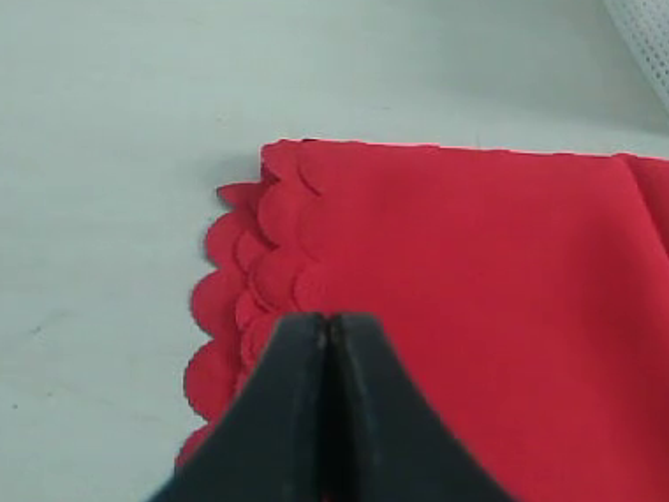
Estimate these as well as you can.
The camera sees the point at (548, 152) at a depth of 18in.
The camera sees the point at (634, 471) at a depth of 12in.
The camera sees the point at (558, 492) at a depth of 12in.
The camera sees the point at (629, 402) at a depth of 13in.
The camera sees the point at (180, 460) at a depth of 12in.
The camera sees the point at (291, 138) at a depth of 18in.
